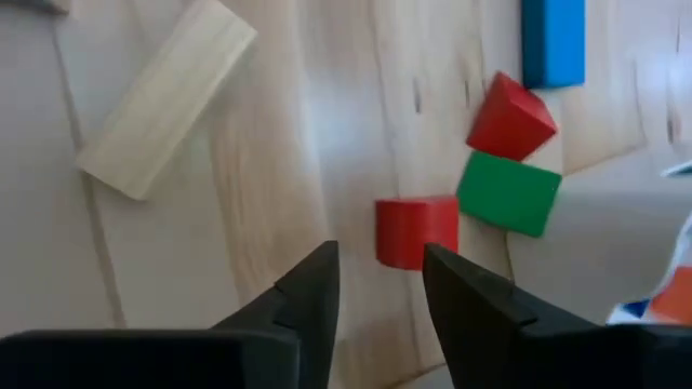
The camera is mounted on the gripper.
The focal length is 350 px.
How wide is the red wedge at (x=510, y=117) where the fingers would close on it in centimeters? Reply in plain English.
It measures about 3.4 cm.
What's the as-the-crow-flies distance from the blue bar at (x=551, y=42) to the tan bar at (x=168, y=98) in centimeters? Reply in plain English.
Close to 16.6 cm.
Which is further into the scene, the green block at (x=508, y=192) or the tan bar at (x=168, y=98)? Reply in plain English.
The green block sits farther back.
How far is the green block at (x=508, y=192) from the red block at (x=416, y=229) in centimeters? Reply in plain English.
4.8 cm or so.
